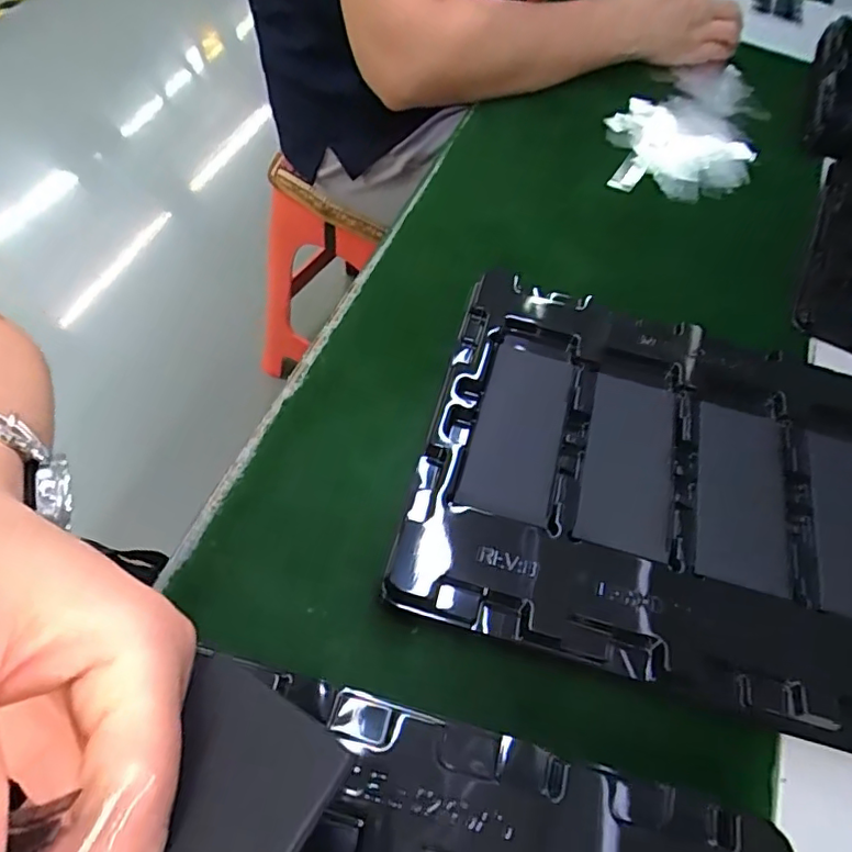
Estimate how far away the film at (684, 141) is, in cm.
55.6
